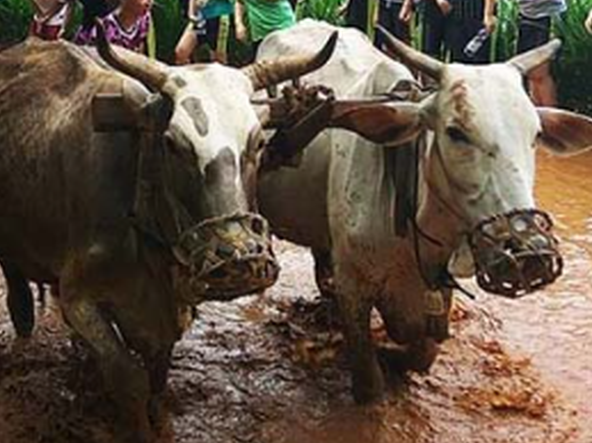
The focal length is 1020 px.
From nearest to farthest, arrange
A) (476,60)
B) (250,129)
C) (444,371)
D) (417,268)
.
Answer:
(250,129) → (417,268) → (444,371) → (476,60)

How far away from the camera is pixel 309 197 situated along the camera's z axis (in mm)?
4527

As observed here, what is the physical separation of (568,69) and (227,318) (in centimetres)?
558

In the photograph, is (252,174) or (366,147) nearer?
(252,174)

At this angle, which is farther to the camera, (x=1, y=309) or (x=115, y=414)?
(x=1, y=309)

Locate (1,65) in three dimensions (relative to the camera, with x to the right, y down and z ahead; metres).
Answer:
(-1.40, -0.74, 4.73)

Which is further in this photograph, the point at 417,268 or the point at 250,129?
the point at 417,268

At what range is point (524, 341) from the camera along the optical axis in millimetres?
5206

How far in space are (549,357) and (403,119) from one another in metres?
1.89

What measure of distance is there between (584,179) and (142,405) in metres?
5.67

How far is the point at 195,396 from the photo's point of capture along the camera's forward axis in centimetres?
450

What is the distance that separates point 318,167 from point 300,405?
1.02 metres

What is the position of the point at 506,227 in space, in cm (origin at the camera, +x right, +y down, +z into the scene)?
(68, 2, 333)

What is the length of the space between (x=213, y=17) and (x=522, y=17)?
9.63 feet

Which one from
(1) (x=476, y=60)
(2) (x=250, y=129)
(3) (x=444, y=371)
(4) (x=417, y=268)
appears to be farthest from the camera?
(1) (x=476, y=60)

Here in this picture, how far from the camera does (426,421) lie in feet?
14.1

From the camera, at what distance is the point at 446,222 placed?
3701 mm

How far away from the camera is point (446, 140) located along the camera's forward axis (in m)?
3.55

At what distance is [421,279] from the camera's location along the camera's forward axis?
402 centimetres

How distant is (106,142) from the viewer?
3.64 metres

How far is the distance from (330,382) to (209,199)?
1693 mm

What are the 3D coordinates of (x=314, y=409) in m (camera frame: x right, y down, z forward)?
(0.07, 0.79, 4.35)

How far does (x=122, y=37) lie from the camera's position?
563cm
